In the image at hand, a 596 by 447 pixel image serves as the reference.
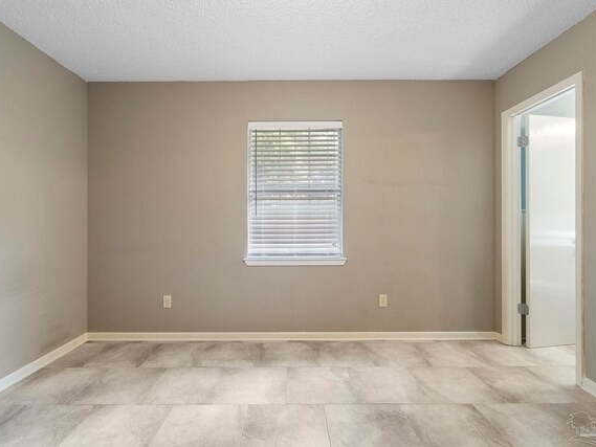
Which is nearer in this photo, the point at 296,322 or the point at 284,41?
the point at 284,41

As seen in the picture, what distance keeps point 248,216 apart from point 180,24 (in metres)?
1.68

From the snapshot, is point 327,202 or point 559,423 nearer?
point 559,423

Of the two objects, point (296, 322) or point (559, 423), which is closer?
point (559, 423)

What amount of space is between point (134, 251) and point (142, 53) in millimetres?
1801

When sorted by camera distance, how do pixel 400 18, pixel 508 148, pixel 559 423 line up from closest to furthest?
pixel 559 423
pixel 400 18
pixel 508 148

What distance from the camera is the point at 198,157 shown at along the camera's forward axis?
3250 millimetres

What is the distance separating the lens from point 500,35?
254 cm

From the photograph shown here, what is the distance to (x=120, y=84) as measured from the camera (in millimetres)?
3229

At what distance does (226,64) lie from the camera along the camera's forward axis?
9.58ft

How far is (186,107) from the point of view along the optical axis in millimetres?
3253

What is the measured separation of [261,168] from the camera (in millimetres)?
3310

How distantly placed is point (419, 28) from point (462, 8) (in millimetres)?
296

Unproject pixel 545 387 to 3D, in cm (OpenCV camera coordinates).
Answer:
(172, 115, 235)

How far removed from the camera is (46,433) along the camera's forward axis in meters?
1.79

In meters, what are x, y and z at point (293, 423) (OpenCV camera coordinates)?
(-0.03, 1.15, 1.90)

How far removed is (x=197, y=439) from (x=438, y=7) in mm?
3008

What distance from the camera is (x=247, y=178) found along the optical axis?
129 inches

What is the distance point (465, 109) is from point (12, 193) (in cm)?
397

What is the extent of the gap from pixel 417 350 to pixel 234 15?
3.08 meters

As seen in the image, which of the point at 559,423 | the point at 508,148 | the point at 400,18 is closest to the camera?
the point at 559,423

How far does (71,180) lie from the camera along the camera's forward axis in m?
3.02

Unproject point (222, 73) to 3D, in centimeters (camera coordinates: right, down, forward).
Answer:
(-71, -141, 310)
